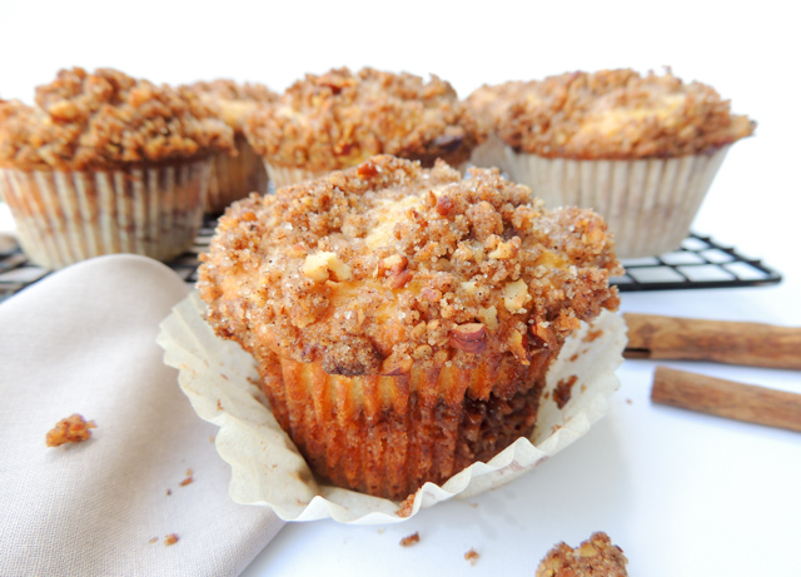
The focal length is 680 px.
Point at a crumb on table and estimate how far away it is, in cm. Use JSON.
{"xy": [70, 431], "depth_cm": 14.2}
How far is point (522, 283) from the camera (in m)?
0.129
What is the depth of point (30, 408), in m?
0.149
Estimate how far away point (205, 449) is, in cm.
15.4
